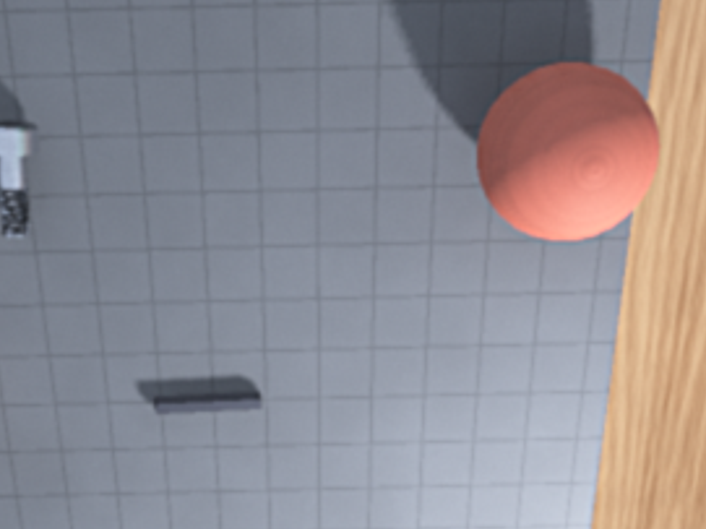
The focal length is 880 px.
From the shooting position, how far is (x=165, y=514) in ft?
1.39

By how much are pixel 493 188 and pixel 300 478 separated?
0.570 ft

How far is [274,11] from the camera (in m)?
0.36

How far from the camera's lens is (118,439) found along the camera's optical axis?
408mm

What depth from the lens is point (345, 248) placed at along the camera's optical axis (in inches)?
15.36

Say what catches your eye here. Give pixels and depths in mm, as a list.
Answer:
- ball (566, 152): 320 mm
- bolt (11, 170): 349 mm

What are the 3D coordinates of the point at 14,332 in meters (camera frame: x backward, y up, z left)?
(-0.387, -0.030, 0.154)

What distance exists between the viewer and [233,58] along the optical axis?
1.187ft

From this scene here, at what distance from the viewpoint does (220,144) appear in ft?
1.22

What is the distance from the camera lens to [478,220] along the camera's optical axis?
0.39 meters

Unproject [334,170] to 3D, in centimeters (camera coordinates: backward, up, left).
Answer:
(-37.9, 4.0, 0.8)

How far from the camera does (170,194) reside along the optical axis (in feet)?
1.23
